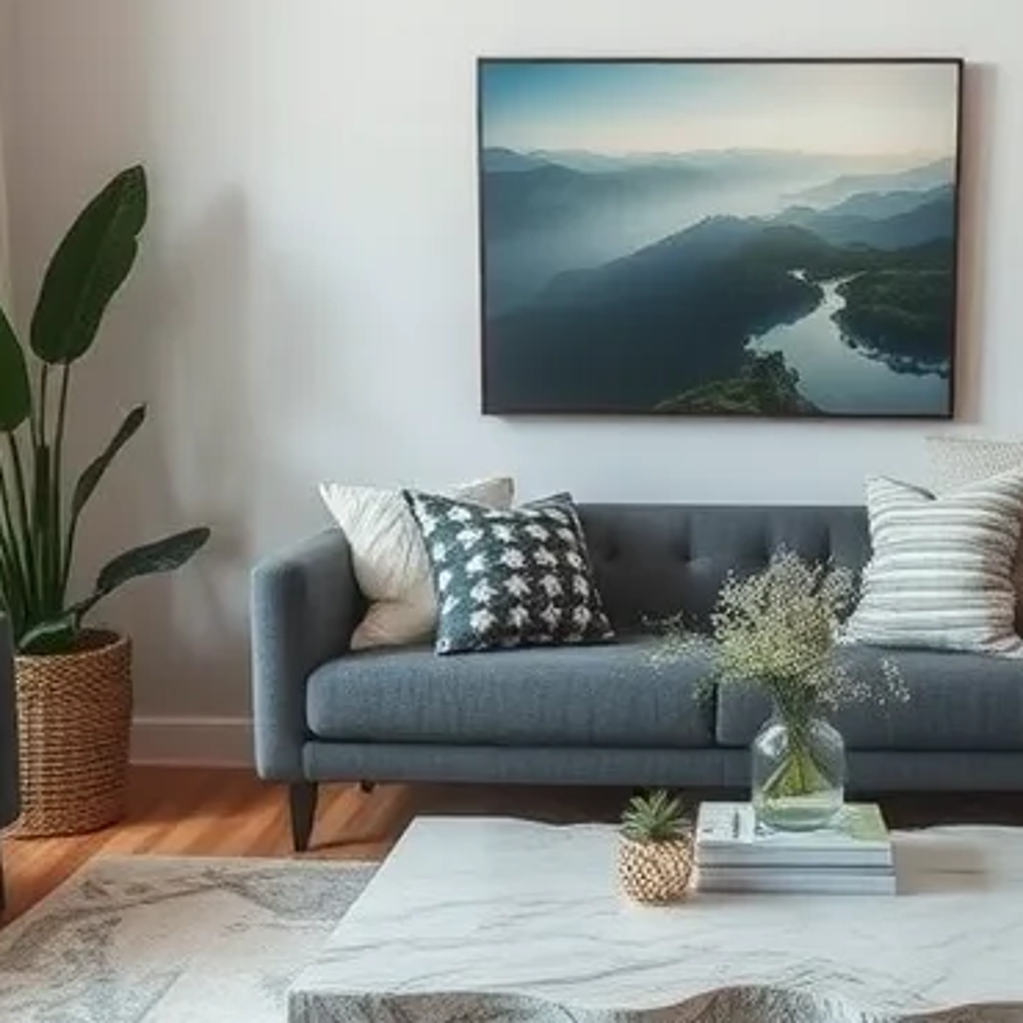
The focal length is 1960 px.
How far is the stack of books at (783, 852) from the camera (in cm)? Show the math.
Endpoints: (695, 846), (893, 848)
True size ≈ 30.1 cm
Apparent size = √((893 - 695)² + (848 - 846)²) = 198 px
Depth = focal length × true size / apparent size = 1960 × 30.1 / 198 = 298.0 cm
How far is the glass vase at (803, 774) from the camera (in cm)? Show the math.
Endpoints: (797, 716), (797, 834)
True size ≈ 18.6 cm
Apparent size = 834 - 716 = 118 px
Depth = focal length × true size / apparent size = 1960 × 18.6 / 118 = 308.9 cm
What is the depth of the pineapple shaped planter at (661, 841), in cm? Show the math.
Endpoints: (657, 790), (656, 906)
True size ≈ 17.1 cm
Apparent size = √((657 - 656)² + (906 - 790)²) = 116 px
Depth = focal length × true size / apparent size = 1960 × 17.1 / 116 = 288.9 cm
